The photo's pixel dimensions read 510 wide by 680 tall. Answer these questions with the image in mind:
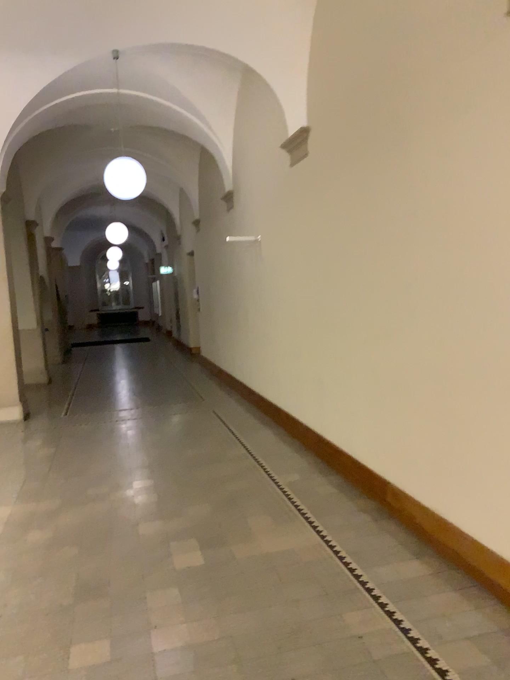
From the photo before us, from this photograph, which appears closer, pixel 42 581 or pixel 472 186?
pixel 472 186

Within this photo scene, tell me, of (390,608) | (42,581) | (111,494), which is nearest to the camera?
(390,608)

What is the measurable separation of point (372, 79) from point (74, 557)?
3.98 metres

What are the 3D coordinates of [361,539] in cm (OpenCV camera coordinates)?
(73, 141, 385)

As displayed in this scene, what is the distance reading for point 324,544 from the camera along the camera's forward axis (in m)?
3.80

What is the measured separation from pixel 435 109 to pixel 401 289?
3.90 ft

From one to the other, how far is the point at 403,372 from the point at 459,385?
653mm

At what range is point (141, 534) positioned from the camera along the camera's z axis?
162 inches

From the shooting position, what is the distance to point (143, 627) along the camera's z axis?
296cm

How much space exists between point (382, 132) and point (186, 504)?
10.7ft

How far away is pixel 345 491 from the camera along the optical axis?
4.86 meters

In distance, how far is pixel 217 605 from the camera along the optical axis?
314 cm

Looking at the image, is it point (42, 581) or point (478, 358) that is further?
point (42, 581)

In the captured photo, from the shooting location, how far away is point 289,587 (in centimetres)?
331

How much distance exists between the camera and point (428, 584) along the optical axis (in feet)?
10.6

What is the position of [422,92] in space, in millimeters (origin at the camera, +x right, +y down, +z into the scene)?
(1050, -1493, 3510)

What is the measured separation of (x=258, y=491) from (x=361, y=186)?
2661mm

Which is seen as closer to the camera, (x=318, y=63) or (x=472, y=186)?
(x=472, y=186)

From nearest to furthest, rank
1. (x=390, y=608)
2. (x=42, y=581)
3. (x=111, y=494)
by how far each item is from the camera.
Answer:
(x=390, y=608), (x=42, y=581), (x=111, y=494)

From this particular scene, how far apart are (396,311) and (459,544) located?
5.22 ft

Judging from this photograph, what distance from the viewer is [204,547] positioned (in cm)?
387

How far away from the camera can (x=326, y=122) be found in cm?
486

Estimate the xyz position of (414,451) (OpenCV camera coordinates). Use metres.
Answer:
(1.12, 0.83, 3.93)
